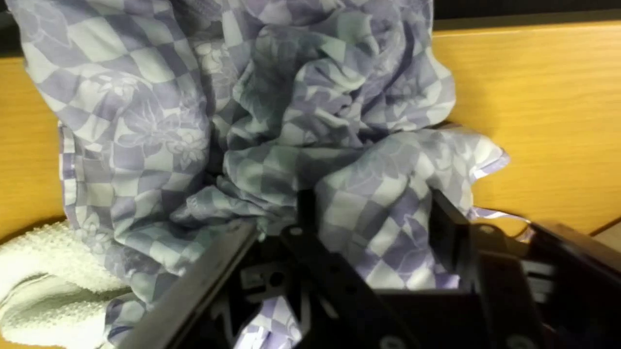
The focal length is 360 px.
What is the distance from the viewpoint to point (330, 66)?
0.145 metres

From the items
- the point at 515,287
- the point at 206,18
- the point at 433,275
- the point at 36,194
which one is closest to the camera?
the point at 515,287

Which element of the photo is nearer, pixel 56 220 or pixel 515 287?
pixel 515 287

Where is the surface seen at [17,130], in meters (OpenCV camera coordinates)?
(-0.167, -0.026, 0.203)

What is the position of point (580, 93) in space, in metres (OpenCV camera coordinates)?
(0.154, -0.047, 0.204)

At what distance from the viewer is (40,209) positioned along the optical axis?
238 mm

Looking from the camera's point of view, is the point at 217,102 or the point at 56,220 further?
the point at 56,220

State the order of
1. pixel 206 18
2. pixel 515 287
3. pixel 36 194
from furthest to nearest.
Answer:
pixel 36 194
pixel 206 18
pixel 515 287

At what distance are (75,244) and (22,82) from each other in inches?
4.17

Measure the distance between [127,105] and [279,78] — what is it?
0.070 m

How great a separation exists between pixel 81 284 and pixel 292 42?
0.757ft

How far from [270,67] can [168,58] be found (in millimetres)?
46

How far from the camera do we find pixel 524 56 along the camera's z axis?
18.9 cm

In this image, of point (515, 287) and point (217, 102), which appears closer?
point (515, 287)

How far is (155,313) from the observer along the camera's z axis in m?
0.084

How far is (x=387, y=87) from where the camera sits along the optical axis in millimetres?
161

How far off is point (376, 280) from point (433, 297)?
0.045 metres

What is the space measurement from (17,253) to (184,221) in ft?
0.479

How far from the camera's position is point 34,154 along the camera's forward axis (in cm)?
21.4

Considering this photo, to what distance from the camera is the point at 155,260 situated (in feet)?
0.593

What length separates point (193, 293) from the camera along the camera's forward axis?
0.090m

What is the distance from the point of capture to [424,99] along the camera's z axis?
0.519ft

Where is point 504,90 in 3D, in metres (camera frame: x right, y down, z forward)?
(0.109, -0.048, 0.200)
